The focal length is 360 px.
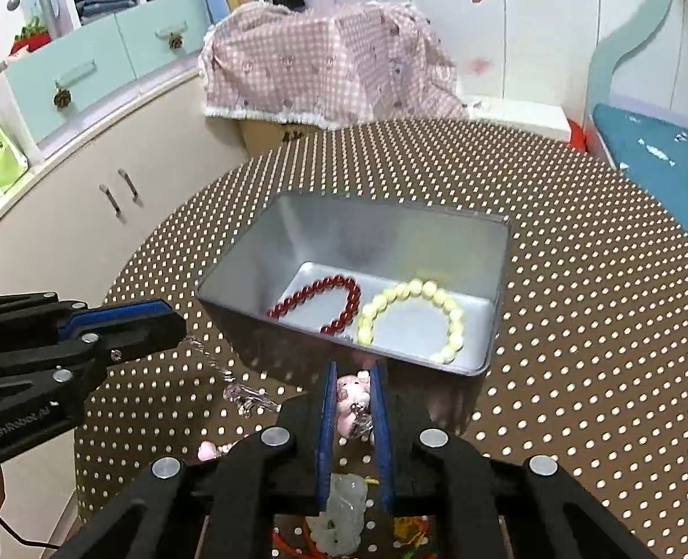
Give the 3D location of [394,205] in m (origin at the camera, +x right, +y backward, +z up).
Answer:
(0.028, -0.197, 0.042)

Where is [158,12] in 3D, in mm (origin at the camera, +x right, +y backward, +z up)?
(-592, -771, 845)

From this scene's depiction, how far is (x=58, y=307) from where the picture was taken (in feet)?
0.42

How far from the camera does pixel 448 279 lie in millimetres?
219

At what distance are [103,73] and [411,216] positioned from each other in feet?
3.41

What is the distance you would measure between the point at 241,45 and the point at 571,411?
1141mm

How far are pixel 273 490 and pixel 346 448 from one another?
115 mm

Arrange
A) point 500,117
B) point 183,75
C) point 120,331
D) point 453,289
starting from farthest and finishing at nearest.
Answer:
point 500,117
point 183,75
point 453,289
point 120,331

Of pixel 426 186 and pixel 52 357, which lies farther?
pixel 426 186

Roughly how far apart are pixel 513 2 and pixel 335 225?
146.3 centimetres

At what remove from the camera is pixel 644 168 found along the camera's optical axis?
755 millimetres

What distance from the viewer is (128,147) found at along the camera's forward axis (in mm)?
789

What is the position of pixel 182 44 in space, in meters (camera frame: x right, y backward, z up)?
(-0.537, -0.899, 0.776)

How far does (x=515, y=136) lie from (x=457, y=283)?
27.6 centimetres

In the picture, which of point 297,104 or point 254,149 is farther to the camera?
point 254,149

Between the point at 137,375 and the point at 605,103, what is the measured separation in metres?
1.71

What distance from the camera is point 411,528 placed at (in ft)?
0.42

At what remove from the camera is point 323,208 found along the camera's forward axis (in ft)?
0.72

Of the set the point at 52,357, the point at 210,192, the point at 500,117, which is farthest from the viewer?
the point at 500,117

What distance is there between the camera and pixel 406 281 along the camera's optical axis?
239 mm

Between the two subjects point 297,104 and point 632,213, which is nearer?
point 632,213

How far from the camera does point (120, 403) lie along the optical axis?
8.22 inches

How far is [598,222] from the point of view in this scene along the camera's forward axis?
0.25 meters
